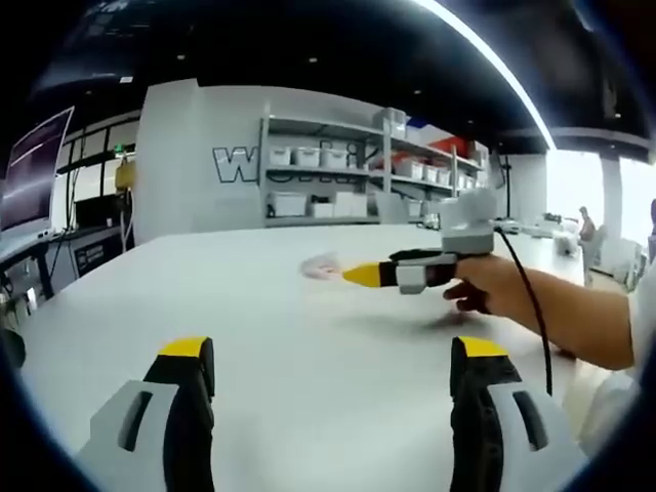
[INFO] more remote of point 290,277 and point 463,261: point 290,277
[INFO] camera range gap point 488,106 over point 189,201: 49 cm
[INFO] point 290,277 distance from point 272,239: 43 cm
